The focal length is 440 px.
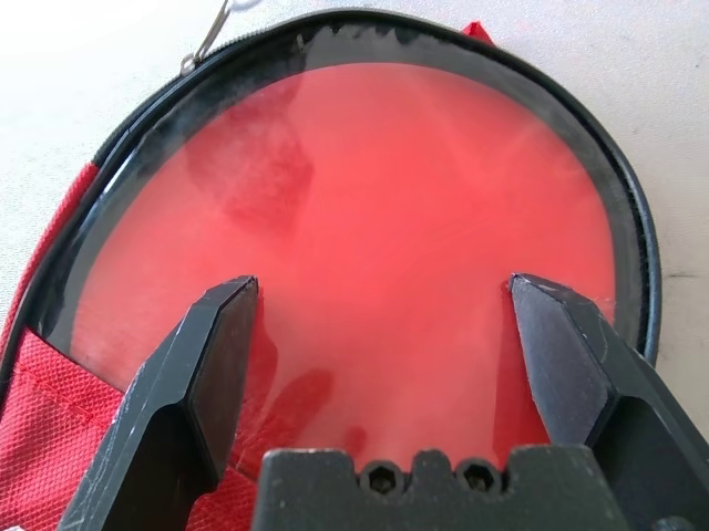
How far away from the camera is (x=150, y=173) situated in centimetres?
15.5

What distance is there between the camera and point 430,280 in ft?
0.463

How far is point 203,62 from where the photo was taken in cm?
16.3

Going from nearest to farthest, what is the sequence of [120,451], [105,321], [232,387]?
[120,451], [232,387], [105,321]

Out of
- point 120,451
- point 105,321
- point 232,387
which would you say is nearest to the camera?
point 120,451

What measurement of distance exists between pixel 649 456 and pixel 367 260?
0.091 metres

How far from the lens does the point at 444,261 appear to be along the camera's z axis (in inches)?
5.64

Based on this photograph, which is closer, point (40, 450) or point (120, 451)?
point (120, 451)

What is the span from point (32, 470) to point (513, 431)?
134mm

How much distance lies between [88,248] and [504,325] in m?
0.139

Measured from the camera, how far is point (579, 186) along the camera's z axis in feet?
0.489

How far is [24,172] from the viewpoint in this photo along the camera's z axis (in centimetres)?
17.2

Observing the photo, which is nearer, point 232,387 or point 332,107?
point 232,387

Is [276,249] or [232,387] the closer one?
[232,387]

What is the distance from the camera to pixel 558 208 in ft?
0.480

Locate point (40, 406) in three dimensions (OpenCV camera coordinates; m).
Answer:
(-0.089, 0.040, 0.124)

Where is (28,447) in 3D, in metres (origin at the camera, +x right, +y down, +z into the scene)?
(-0.090, 0.051, 0.121)

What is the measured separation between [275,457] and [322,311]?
0.254 feet

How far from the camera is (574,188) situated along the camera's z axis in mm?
149

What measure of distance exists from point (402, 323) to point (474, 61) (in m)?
0.104

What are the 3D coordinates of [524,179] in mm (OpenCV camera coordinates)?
(61, -30, 151)

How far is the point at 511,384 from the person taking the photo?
0.128 metres

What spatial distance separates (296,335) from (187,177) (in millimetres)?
70
